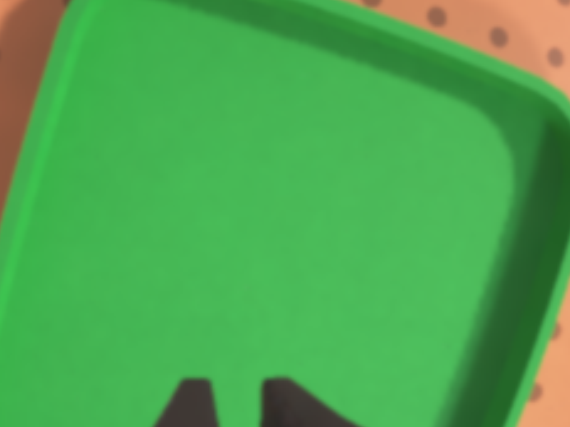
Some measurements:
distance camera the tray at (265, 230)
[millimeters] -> ~233 millimeters.
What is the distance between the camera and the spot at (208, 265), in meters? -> ~0.23 meters.
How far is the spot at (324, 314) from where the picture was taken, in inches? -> ~9 inches.
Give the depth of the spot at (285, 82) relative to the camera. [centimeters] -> ~23 centimeters.
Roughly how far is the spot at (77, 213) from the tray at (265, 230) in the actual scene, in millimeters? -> ~64 millimeters.
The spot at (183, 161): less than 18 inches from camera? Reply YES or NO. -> YES.
